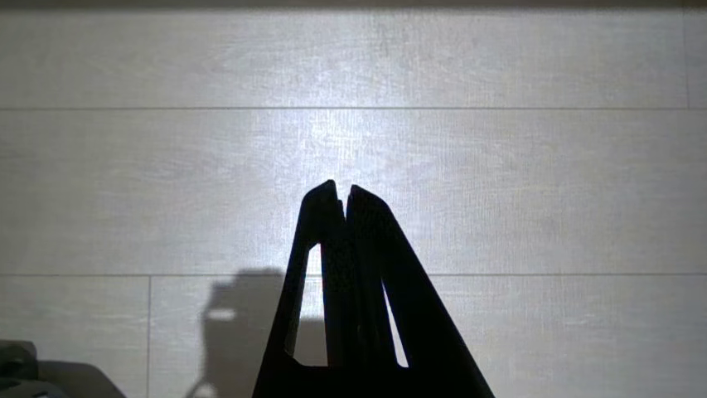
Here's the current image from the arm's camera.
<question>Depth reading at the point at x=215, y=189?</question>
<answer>Approx. 24.2 inches.</answer>
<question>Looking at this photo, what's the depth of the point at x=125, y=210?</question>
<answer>Approx. 23.7 inches.</answer>
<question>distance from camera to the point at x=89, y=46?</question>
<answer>Approx. 24.4 inches.</answer>
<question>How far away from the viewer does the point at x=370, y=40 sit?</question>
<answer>Approx. 25.5 inches.</answer>
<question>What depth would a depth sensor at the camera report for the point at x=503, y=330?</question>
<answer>Approx. 24.5 inches.</answer>
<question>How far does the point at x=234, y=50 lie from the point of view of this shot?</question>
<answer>Approx. 24.9 inches.</answer>
